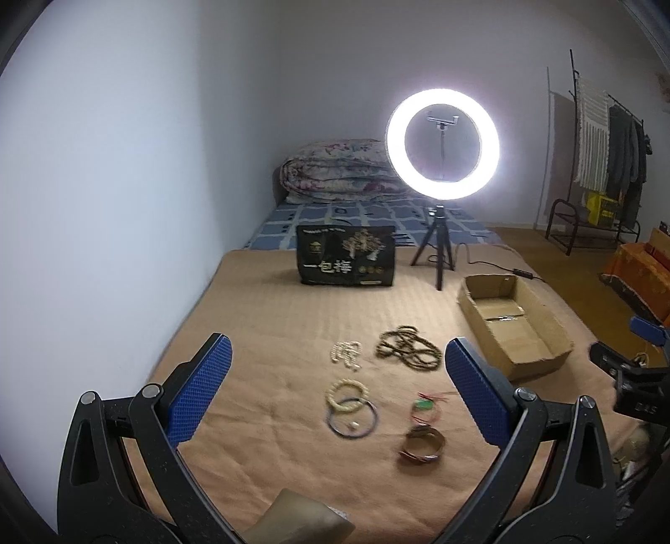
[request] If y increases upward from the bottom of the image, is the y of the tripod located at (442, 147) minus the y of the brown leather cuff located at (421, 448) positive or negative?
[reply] positive
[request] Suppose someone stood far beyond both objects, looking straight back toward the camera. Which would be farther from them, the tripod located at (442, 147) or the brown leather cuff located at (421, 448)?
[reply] the brown leather cuff
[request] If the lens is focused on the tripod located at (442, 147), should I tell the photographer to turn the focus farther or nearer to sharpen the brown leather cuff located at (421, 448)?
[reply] nearer
